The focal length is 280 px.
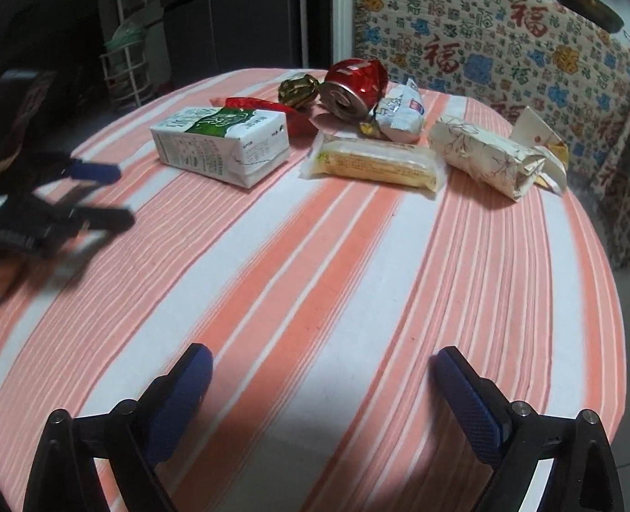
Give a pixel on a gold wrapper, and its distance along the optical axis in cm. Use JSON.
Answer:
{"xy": [297, 89], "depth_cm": 25.0}

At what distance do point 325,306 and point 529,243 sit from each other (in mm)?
139

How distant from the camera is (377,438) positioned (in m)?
0.087

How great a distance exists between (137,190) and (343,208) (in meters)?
0.169

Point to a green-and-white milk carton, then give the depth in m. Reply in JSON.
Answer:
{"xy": [222, 143], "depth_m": 0.160}

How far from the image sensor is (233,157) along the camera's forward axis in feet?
0.540

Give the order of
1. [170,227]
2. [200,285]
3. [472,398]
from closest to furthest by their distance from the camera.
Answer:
[472,398] → [200,285] → [170,227]

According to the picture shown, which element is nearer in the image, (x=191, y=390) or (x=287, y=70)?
(x=191, y=390)

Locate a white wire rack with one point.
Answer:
(126, 75)

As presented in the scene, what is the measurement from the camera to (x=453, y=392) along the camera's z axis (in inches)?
3.34

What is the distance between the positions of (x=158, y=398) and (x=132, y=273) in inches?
3.90

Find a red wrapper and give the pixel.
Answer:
(270, 107)

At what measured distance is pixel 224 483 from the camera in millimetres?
75

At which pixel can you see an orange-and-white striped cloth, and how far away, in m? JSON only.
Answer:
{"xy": [325, 264], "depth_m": 0.141}

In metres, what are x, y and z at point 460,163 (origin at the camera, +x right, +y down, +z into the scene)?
(0.106, -0.069, 0.178)

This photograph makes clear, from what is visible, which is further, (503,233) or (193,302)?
(503,233)

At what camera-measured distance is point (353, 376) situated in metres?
0.105

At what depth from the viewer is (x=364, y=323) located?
0.394 feet

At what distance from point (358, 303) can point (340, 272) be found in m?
0.019

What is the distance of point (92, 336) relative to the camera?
11.4 centimetres

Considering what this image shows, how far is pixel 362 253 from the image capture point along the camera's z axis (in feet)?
0.478

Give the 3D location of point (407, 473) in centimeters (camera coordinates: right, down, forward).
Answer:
(3.4, 8.0, 7.7)

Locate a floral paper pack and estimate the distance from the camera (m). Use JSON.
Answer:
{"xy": [484, 157], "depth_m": 0.156}
